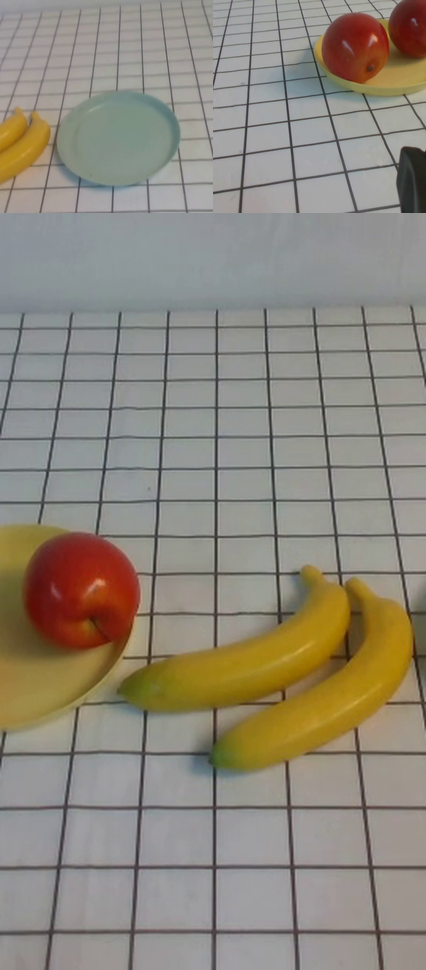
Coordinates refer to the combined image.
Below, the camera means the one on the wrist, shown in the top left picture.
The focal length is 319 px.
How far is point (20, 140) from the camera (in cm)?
48.2
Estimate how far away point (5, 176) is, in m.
0.460
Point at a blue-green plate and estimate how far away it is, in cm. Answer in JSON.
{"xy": [118, 137], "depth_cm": 50.3}
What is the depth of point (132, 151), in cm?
48.2
